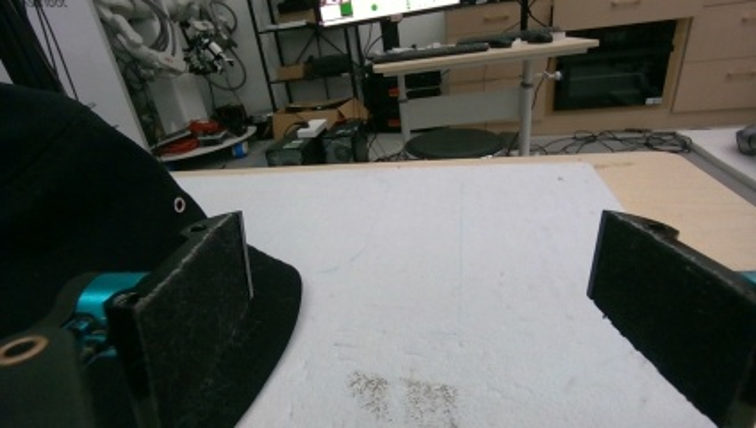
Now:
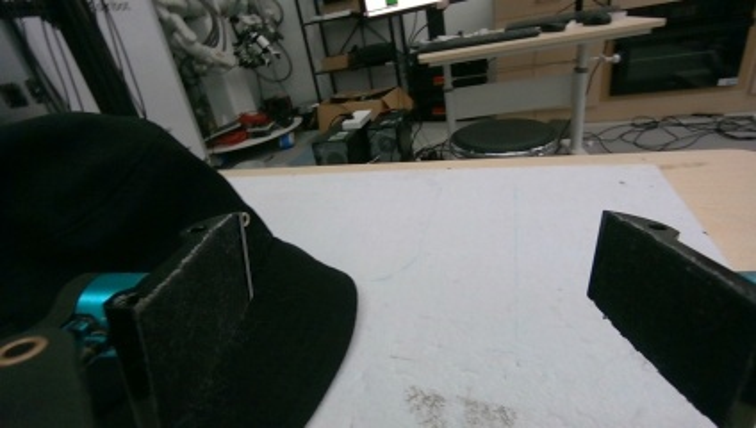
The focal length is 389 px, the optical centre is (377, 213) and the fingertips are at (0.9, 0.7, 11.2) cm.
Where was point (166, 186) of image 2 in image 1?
[87, 163]
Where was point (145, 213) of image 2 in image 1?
[62, 192]
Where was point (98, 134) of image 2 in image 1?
[10, 104]
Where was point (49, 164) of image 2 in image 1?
out of view
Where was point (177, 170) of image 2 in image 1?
[100, 147]
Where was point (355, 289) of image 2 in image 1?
[301, 281]
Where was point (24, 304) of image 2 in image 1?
out of view
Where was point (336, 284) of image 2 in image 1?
[282, 276]
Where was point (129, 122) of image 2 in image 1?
[46, 95]
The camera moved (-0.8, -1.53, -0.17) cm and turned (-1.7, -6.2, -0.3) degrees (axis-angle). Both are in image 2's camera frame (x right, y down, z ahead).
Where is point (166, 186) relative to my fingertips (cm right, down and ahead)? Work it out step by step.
In image 1: (87, 163)
Lens distortion: small
With the camera's turn undone = (87, 163) rotated by (1.7, 6.2, 0.3) degrees = (147, 154)
Parallax in y = 154 - 186 = -32 px
Pixels from centre = 154 - 213 = -59 px
Depth = (focal length * move down - pixels from centre * move ahead) / parallax = (389 * (-1.53) - (-59) * (-0.17)) / (-32) = (-595.17 - 10.03) / (-32) = -605.2 / (-32) = 18.9 cm
Right of the camera = (x - centre x) * depth / focal length = (166 - 377) * 18.9 / 389 = -10.3 cm
Down from the camera = (y - centre y) * depth / focal length = (186 - 213) * 18.9 / 389 = -1.3 cm
Offset = (right, down, depth) - fingertips = (-10.3, -1.3, 18.9) - (0.9, 0.7, 11.2) = (-11.2, -2.0, 7.7) cm
Would closing now pinch that exact spot? no
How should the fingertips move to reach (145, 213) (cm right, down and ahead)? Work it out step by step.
In image 1: (62, 192)
Lens distortion: small
With the camera's turn undone = (62, 192) rotated by (1.7, 6.2, 0.3) degrees = (126, 181)
Parallax in y = 181 - 213 = -32 px
Pixels from centre = 181 - 213 = -32 px
Depth = (focal length * move down - pixels from centre * move ahead) / parallax = (389 * (-1.53) - (-32) * (-0.17)) / (-32) = (-595.17 - 5.44) / (-32) = -600.61 / (-32) = 18.8 cm
Right of the camera = (x - centre x) * depth / focal length = (145 - 377) * 18.8 / 389 = -11.2 cm
Down from the camera = (y - centre y) * depth / focal length = (213 - 213) * 18.8 / 389 = 0.0 cm
Offset = (right, down, depth) - fingertips = (-11.2, 0.0, 18.8) - (0.9, 0.7, 11.2) = (-12.1, -0.7, 7.6) cm
Would closing now pinch that exact spot? no
